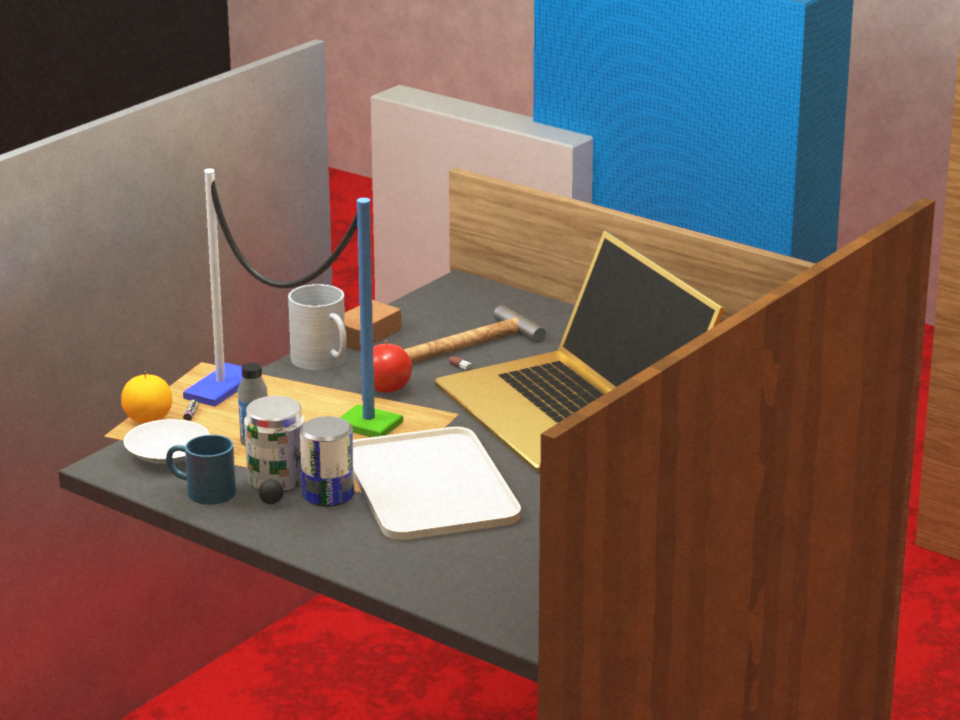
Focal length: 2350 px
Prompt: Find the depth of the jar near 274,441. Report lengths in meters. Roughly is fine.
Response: 3.3 m

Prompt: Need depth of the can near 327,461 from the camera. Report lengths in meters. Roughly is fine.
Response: 3.3 m

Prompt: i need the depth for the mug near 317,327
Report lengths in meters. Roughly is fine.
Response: 3.7 m

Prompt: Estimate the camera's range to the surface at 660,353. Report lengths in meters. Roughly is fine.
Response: 3.5 m

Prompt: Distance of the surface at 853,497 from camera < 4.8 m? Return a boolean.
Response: True

